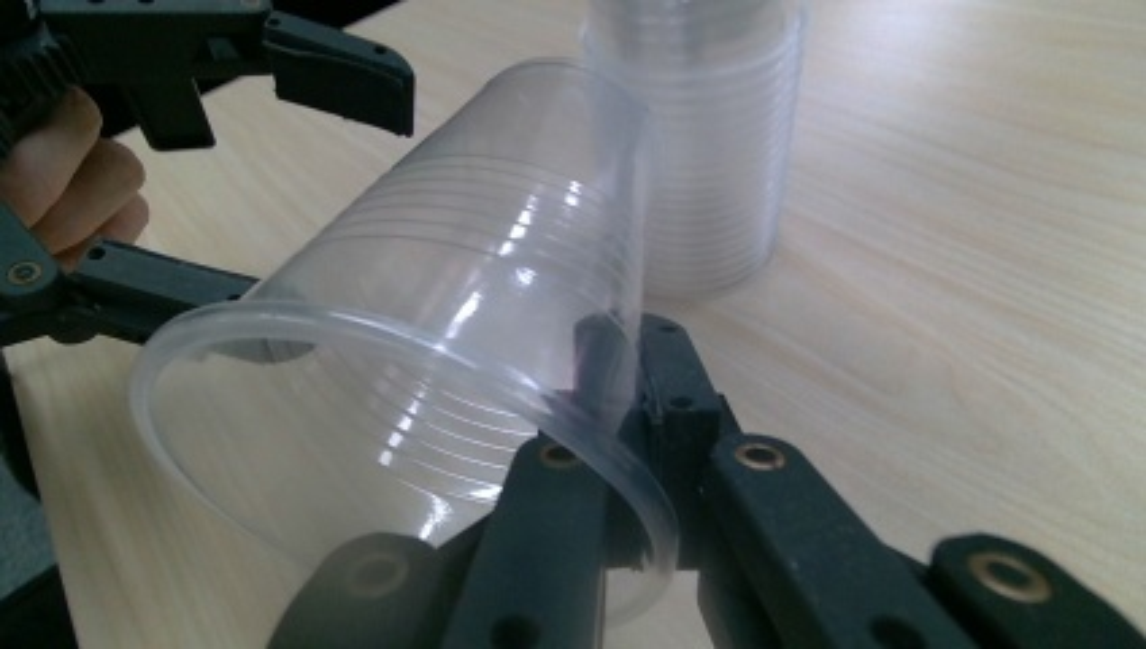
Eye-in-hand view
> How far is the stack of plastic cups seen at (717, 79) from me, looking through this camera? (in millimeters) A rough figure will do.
Estimated at 167mm.
